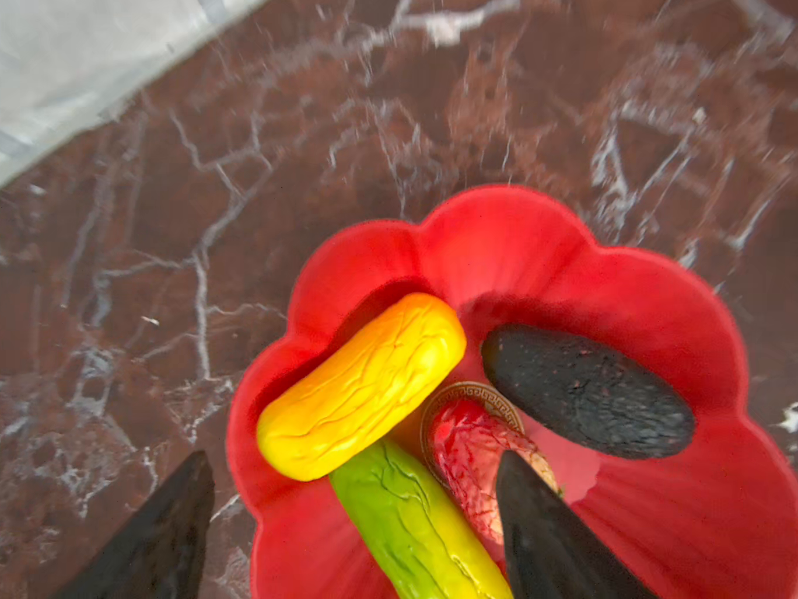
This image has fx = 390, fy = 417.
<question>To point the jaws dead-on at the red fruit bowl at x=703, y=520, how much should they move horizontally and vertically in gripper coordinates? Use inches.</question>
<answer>Right: 6.6in; down: 4.0in.</answer>
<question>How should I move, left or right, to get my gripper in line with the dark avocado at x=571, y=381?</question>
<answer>Right.</answer>
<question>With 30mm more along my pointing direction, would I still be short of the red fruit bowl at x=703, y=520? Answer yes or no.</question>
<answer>Yes.</answer>
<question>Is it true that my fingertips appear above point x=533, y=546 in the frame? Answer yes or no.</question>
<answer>Yes.</answer>
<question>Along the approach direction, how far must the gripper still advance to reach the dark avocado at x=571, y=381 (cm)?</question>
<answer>Around 7.7cm.</answer>
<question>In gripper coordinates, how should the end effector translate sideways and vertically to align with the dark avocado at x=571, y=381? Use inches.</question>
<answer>Right: 4.1in; down: 1.9in.</answer>
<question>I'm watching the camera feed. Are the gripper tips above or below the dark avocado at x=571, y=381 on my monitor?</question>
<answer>Below.</answer>
